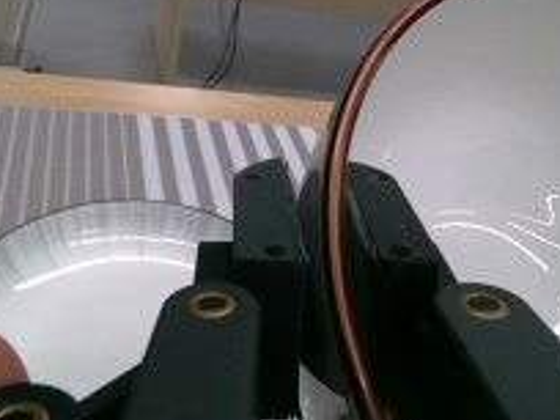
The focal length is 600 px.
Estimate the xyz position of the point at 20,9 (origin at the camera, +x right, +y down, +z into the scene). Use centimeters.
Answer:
(-90.9, -70.1, 201.3)

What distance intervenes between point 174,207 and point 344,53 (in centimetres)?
218.4

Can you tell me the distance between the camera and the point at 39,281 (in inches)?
11.84

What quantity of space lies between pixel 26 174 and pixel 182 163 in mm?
107

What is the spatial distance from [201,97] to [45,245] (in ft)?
0.789

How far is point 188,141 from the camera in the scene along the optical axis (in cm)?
45.2

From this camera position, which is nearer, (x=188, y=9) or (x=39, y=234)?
(x=39, y=234)

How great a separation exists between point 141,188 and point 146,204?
6.2cm

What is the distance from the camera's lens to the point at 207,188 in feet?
1.358

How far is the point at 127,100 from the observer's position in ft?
1.568

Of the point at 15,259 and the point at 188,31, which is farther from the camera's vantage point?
the point at 188,31

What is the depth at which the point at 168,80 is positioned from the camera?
174.1cm

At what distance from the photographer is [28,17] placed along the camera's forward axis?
1.979 metres

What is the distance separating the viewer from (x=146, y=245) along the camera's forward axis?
333 mm

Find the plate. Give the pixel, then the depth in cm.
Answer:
(75, 289), 30.7 cm

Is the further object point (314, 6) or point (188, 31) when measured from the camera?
point (188, 31)

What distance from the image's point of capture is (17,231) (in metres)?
0.296

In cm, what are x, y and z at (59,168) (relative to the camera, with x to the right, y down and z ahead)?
(-14.7, -2.7, 39.0)
